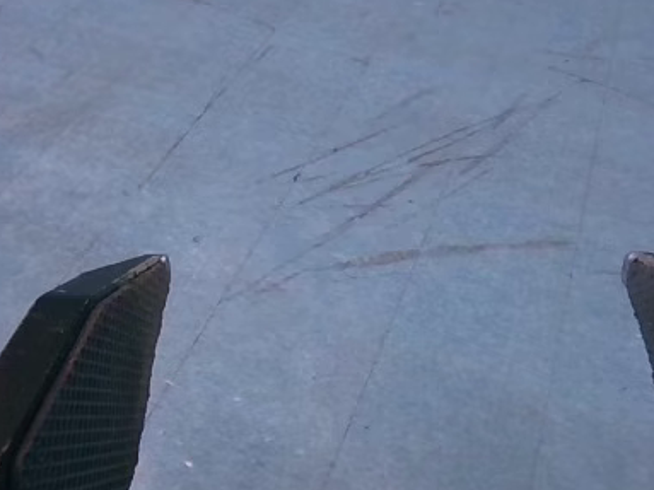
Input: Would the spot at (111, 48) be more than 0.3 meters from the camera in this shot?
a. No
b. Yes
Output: a
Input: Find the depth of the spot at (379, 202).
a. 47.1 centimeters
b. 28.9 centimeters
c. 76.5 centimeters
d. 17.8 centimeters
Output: d
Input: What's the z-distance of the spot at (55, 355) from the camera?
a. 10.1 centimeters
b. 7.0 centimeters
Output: b
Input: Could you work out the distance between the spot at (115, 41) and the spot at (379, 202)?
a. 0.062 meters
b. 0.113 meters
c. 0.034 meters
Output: b
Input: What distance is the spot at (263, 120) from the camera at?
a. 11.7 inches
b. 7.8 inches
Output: b
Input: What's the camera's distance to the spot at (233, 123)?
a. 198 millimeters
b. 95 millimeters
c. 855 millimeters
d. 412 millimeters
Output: a
